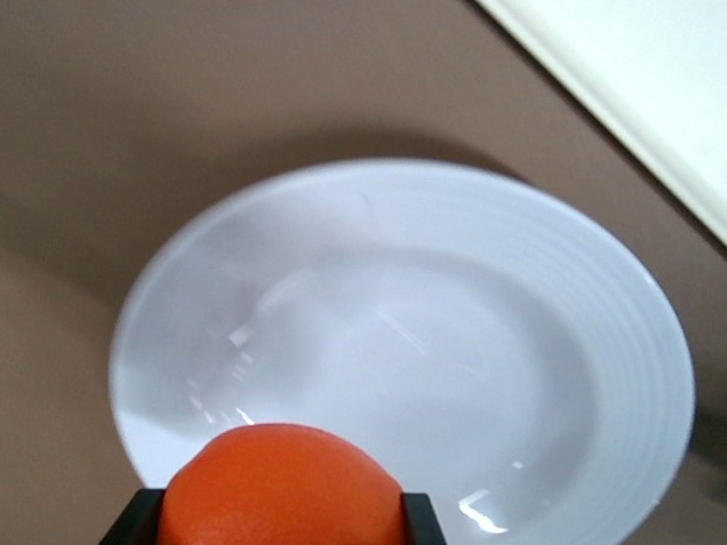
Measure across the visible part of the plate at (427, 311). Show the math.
Actual span ~ 20.9 cm
Opposite edges: (138, 278), (688, 432)
Span in pixels = sqrt((688 - 138)**2 + (432 - 278)**2) = 571 px
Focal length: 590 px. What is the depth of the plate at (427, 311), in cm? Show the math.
Distance from the camera = focal length * actual span / span in pixels = 590 * 20.9 / 571 = 21.6 cm
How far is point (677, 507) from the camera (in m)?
0.262
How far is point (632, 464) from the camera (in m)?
0.230
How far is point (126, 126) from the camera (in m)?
0.211
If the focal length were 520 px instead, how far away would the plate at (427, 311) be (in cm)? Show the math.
Distance from the camera = focal length * actual span / span in pixels = 520 * 20.9 / 571 = 19.0 cm
